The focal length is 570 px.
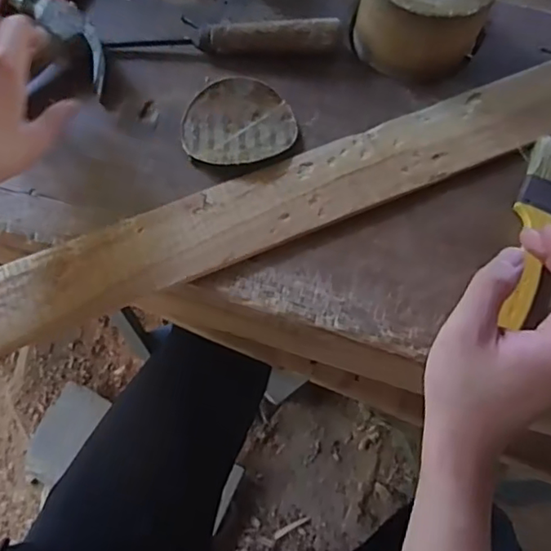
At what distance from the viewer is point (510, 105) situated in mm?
471

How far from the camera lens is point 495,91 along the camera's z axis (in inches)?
18.70

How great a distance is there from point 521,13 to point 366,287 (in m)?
0.299

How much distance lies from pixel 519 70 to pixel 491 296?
0.241 metres

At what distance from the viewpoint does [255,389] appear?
2.233 ft

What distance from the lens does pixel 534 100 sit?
1.557 ft

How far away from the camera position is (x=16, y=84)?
1.176 ft

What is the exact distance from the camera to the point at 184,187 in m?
0.451

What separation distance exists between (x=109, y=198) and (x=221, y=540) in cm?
78.3

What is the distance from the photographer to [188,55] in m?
0.479

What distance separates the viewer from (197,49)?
0.476 m

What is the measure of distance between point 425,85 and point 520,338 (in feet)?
0.772

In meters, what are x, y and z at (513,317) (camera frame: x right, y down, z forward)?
(0.160, 0.026, 0.411)

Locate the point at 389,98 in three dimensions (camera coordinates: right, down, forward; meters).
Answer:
(0.094, -0.151, 0.481)

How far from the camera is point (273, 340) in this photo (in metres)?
0.501

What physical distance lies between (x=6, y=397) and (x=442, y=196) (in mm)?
966

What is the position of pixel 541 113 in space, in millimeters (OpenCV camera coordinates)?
(210, -131, 469)

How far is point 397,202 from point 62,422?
0.854 m

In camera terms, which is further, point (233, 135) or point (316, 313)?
point (233, 135)

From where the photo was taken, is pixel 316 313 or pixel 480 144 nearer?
pixel 316 313
